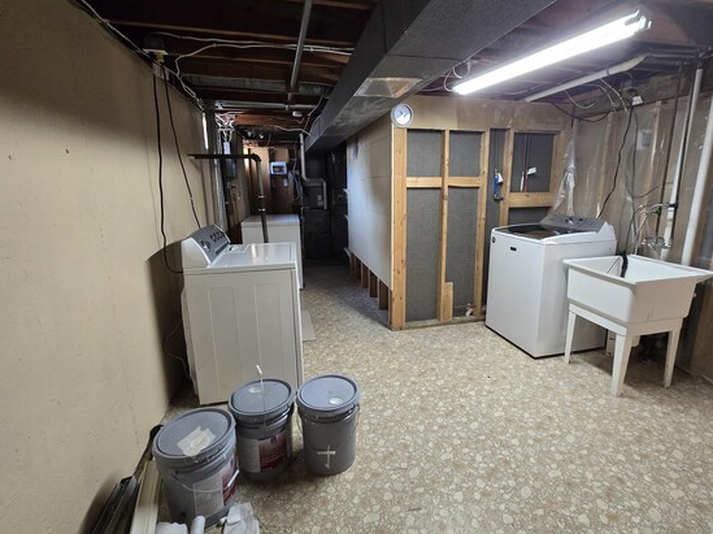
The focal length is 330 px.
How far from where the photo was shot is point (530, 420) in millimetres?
2064

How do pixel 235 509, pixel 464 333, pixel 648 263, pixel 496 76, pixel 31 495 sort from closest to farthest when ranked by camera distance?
pixel 31 495 < pixel 235 509 < pixel 496 76 < pixel 648 263 < pixel 464 333

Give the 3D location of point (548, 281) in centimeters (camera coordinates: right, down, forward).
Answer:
(157, 11, 264)

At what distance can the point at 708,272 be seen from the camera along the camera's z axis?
2.13 m

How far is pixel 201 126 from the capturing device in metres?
3.37

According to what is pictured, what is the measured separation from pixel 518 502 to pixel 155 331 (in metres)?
2.16

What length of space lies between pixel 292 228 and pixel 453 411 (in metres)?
2.93

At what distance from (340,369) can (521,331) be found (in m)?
1.60

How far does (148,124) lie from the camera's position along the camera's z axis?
210 centimetres

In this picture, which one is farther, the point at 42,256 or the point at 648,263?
the point at 648,263

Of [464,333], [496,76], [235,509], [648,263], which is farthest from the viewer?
[464,333]

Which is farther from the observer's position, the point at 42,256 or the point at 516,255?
the point at 516,255

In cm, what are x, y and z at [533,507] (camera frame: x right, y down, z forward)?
(81, 110, 153)

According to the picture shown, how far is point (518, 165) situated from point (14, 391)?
3.78 metres

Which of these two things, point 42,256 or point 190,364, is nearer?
point 42,256

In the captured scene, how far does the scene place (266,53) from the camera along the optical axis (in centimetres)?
223

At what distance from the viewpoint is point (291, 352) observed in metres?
2.31

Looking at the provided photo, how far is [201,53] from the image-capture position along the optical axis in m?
2.23

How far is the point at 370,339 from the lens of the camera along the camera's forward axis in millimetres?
3224

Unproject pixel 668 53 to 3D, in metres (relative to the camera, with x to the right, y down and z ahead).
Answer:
(2.10, -1.43, 2.09)

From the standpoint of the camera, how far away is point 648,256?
8.80 ft

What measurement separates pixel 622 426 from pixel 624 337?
0.56 m

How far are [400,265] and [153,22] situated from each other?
98.0 inches
